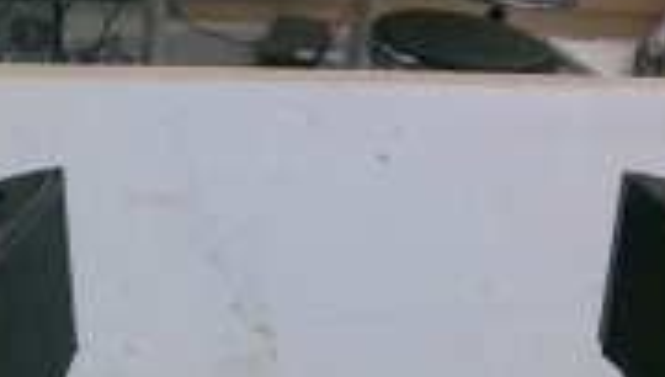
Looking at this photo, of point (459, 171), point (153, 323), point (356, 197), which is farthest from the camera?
point (459, 171)

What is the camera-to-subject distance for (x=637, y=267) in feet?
0.33

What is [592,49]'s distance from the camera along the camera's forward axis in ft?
9.47

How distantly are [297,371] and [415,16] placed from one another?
50.17 inches

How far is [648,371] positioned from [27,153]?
0.927 feet

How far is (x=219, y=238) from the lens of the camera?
0.943 ft

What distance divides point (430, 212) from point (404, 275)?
0.05 meters

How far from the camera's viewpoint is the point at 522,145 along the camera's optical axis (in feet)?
1.31

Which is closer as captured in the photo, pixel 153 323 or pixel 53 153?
pixel 153 323

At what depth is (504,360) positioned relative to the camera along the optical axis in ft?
0.82

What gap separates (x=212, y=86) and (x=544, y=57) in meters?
1.01

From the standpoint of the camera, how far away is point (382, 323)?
25.7cm

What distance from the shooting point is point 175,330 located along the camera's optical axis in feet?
0.79

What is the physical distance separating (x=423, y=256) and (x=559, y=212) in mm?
79

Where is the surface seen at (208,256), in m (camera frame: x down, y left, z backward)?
(0.024, 0.044, -0.277)

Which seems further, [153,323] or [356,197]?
[356,197]

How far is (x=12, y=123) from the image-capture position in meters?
0.35

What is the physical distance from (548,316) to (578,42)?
284.8 centimetres

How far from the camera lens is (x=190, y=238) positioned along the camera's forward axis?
285 millimetres

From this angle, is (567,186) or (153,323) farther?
(567,186)

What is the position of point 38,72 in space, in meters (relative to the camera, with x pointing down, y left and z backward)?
(-0.065, 0.164, -0.433)

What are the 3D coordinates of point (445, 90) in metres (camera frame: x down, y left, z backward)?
(-0.055, -0.062, -0.456)

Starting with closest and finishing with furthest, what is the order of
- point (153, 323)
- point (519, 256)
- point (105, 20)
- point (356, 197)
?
point (153, 323) → point (519, 256) → point (356, 197) → point (105, 20)
